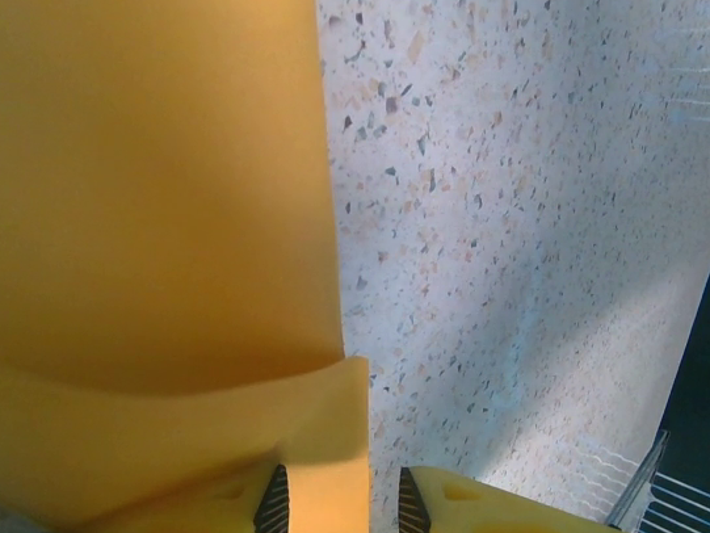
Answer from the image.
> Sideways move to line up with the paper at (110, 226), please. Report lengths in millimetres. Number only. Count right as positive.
-27
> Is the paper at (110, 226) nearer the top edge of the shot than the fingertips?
yes
